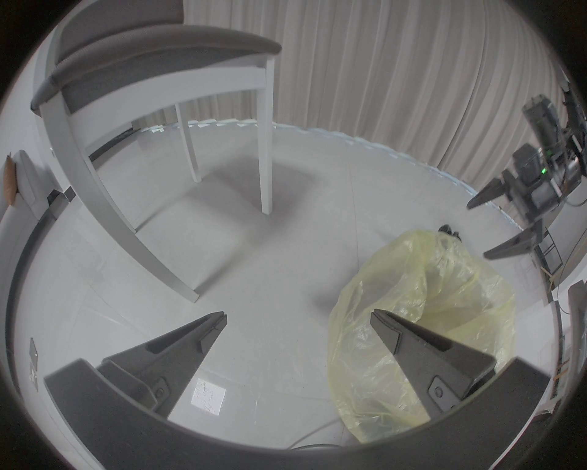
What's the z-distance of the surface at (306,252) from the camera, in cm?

43.8

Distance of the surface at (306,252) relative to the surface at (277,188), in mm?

309

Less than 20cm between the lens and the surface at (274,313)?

No.

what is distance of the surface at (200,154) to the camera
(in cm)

76.9

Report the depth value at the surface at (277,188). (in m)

0.611

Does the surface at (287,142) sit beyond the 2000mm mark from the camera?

No.

